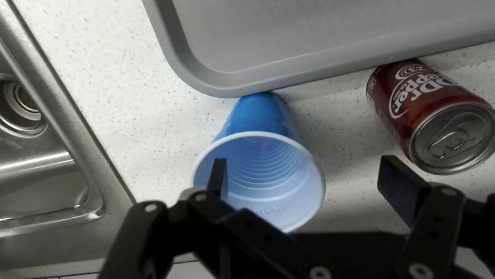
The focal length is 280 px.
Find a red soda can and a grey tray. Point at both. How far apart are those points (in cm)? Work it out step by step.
Red soda can: pixel (437, 118), depth ≈ 17.5 cm
Grey tray: pixel (246, 47), depth ≈ 26.2 cm
Gap across the image ≈ 13.9 cm
Depth gap = 26.2 − 17.5 = 8.7 cm
Distance = √(gap across the image² + depth gap²) = √(13.9² + 8.7²) = 16.4 cm
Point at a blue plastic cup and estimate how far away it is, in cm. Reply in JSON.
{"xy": [275, 174], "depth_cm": 23.1}
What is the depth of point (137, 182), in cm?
36.1
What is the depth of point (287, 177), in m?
0.22
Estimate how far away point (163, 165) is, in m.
0.34
